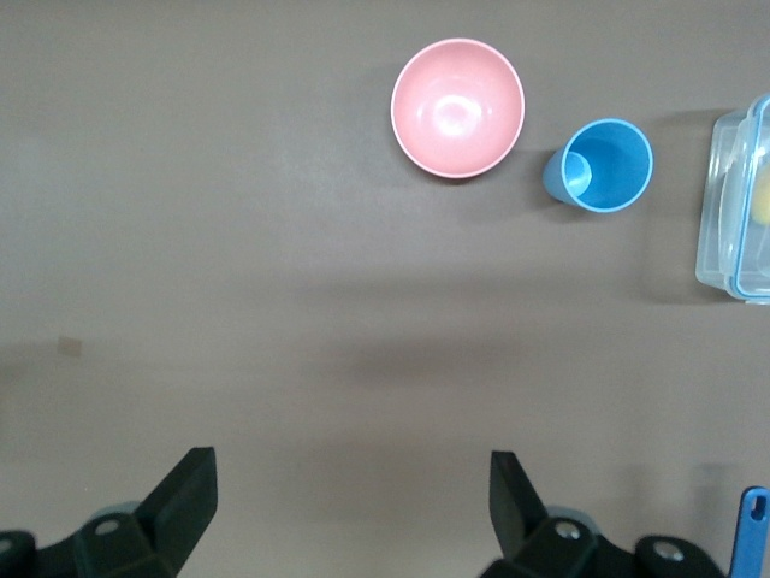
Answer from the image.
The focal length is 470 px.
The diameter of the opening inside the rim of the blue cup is 0.08 m.
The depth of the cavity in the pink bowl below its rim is 0.04 m.
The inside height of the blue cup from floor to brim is 0.10 m.
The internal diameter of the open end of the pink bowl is 0.12 m.
